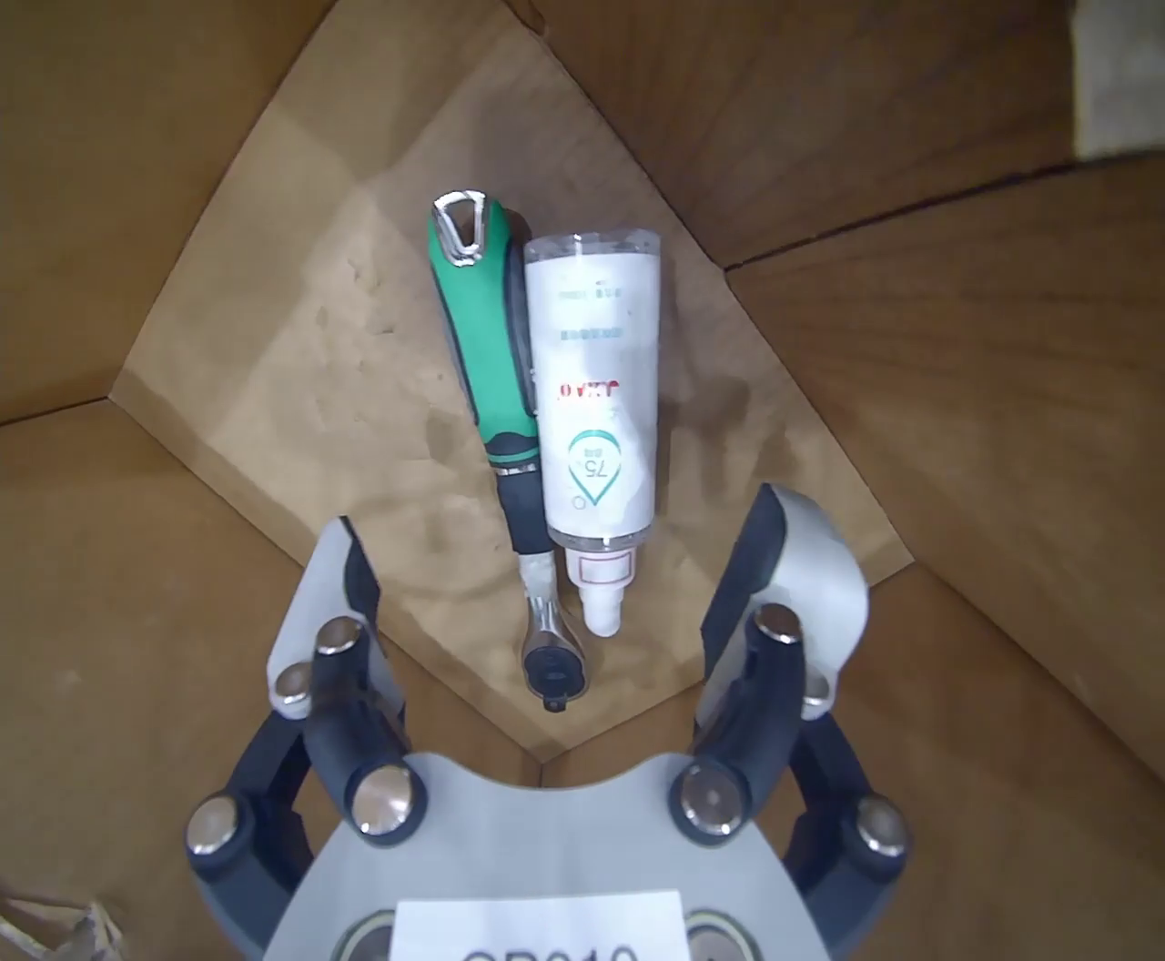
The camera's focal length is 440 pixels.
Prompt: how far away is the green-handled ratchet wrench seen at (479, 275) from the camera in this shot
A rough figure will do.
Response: 5 inches

